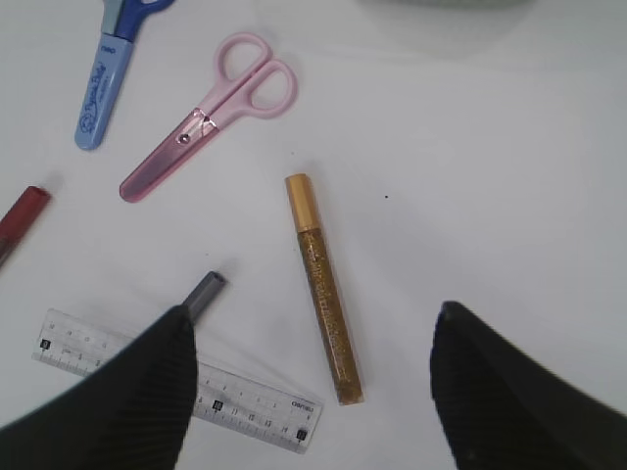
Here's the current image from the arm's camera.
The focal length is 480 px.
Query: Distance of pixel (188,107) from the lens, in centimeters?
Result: approx. 28.5 cm
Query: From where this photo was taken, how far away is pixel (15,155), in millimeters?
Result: approx. 294 mm
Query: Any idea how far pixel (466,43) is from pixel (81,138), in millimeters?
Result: approx. 228 mm
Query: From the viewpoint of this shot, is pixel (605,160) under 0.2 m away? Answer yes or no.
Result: no
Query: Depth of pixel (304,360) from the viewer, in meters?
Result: approx. 0.275 m
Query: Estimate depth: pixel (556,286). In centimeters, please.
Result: approx. 26.3 cm
